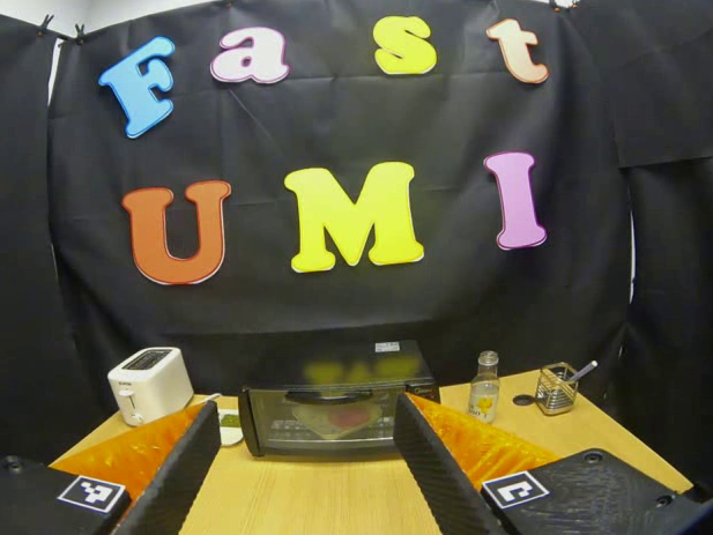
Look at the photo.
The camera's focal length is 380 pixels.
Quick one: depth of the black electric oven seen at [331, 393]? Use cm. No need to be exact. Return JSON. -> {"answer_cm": 55}
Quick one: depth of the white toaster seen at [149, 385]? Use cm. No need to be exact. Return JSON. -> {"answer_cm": 64}
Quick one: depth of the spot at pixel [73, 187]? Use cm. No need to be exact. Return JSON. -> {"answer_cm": 77}
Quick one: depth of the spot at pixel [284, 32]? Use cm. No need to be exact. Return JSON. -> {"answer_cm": 82}
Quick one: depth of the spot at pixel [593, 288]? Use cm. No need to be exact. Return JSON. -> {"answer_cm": 96}
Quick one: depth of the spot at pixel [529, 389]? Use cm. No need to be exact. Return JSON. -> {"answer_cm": 77}
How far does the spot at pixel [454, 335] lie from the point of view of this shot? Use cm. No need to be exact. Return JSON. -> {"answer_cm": 95}
